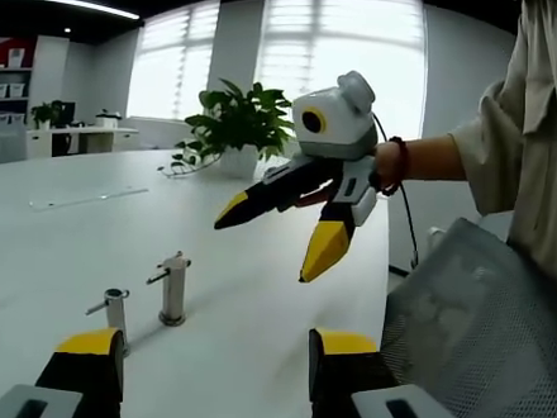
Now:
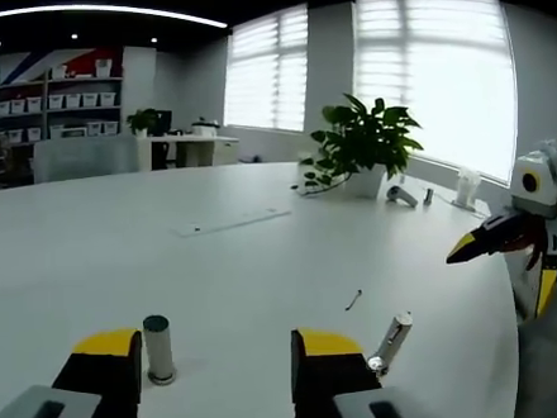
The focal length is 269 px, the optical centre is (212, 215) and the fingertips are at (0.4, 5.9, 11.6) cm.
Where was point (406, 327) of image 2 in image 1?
[179, 271]
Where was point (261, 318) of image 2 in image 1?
[85, 275]
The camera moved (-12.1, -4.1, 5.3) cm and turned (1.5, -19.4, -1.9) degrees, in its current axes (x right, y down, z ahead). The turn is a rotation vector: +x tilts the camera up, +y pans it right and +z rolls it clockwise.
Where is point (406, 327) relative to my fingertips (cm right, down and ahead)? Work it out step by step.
In image 1: (179, 271)
Lens distortion: too large to triangulate
Depth by eye ≈ 16.8 cm
Right of the camera ≈ 16.5 cm
Down from the camera ≈ 9.5 cm
From the fingertips = (right, down, depth) − fingertips = (16.5, 9.5, 16.8) − (0.4, 5.9, 11.6) = (16.1, 3.6, 5.2) cm
If I closed now, would that point be between the fingertips? no
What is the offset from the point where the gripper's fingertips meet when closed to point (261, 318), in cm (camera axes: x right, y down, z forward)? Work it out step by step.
In image 1: (85, 275)
Lens distortion: too large to triangulate
Depth by eye ≈ 28.0 cm
Right of the camera ≈ 5.5 cm
Down from the camera ≈ 11.5 cm
From the fingertips = (right, down, depth) − fingertips = (5.5, 11.5, 28.0) − (0.4, 5.9, 11.6) = (5.1, 5.6, 16.4) cm
If I closed now, would that point be between the fingertips? no
